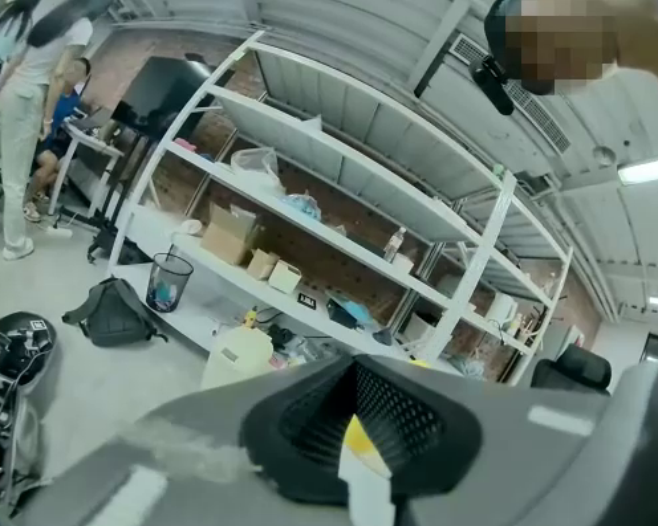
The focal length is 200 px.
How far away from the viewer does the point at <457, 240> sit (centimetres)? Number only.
113.1
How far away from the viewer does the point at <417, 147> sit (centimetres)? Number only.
113.7
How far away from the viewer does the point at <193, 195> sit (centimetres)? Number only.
148.6
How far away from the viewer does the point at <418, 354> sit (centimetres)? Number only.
102.8
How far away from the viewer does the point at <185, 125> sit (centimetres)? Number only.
94.3
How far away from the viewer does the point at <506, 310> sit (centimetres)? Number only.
109.7
